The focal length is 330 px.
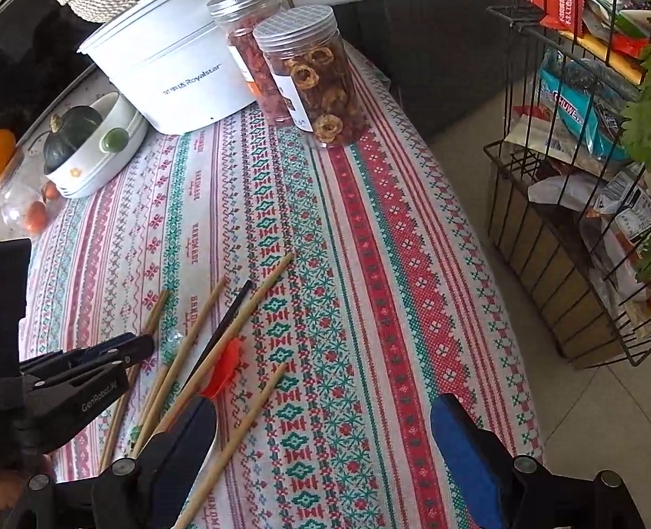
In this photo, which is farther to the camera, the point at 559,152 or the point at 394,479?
the point at 559,152

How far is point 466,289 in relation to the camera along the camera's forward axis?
18.3cm

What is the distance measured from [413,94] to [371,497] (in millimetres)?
587

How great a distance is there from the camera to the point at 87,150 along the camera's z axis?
0.305 metres

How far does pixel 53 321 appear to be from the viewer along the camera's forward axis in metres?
0.283

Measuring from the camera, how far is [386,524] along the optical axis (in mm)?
131

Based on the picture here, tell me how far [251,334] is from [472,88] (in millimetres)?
694

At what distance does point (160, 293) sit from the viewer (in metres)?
0.248

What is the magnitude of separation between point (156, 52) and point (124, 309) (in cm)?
24.2

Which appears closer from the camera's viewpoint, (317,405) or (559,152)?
(317,405)

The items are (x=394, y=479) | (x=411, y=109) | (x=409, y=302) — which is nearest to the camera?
(x=394, y=479)

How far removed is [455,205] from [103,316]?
0.317 meters

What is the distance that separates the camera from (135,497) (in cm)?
5.5

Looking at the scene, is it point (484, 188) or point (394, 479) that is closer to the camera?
point (394, 479)

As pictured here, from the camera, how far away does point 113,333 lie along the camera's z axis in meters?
0.248

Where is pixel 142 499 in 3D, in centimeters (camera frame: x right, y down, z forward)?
(-4.4, 5.3, 5.4)

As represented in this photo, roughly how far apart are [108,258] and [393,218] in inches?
11.19

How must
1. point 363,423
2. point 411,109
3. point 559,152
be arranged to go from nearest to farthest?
point 363,423 < point 559,152 < point 411,109

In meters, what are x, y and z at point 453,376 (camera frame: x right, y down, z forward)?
(0.069, 0.058, 0.159)

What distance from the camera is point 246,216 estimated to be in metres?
0.263

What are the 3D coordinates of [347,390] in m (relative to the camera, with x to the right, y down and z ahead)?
(0.013, 0.071, 0.177)

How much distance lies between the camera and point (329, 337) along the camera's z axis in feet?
0.639

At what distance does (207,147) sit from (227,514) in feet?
1.100
